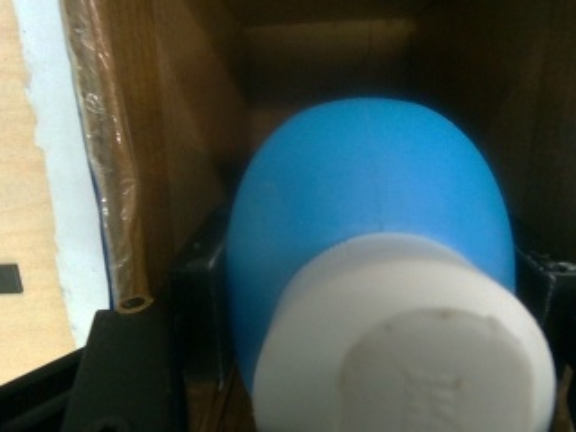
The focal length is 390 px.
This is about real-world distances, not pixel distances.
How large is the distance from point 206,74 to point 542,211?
0.363 ft

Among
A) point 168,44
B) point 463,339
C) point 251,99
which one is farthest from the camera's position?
point 251,99

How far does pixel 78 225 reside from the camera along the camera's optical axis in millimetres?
256

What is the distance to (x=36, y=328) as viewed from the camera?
28.4 cm

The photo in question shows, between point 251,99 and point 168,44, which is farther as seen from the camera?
point 251,99

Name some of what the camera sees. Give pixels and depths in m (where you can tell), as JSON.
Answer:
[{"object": "blue bottle", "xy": [369, 233]}, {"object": "white cap", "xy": [405, 351], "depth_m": 0.050}]

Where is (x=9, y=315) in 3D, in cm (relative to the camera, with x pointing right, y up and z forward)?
(-19.1, -6.9, 28.4)

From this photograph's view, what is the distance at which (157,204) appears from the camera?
0.309 feet

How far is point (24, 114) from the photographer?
0.817ft

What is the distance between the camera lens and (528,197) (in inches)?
3.48

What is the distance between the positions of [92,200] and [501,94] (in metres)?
0.233

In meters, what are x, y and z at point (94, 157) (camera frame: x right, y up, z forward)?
(-0.035, 0.011, 0.075)

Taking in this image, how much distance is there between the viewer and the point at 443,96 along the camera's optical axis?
170mm

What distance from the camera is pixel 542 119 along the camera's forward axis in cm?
9.7

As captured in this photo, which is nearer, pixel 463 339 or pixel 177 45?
pixel 463 339

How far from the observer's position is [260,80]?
0.223 meters

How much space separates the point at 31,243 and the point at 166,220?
236 mm

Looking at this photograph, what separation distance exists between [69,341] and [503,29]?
0.312 m
